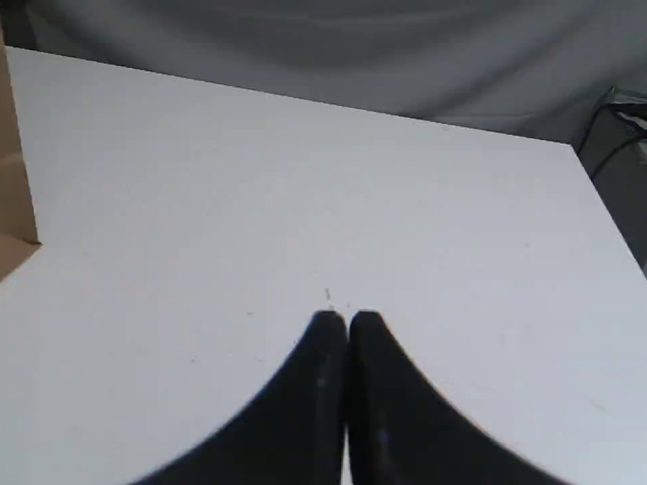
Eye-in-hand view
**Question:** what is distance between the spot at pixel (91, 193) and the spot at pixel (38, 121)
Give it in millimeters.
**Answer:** 131 millimeters

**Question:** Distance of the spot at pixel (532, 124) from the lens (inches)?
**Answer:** 50.7 inches

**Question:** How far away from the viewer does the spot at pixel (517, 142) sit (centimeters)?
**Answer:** 68.7 centimeters

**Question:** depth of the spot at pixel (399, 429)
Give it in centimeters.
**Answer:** 7.4 centimeters

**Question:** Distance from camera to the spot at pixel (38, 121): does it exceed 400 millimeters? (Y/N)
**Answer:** Y

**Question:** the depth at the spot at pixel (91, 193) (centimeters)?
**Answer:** 48.6 centimeters

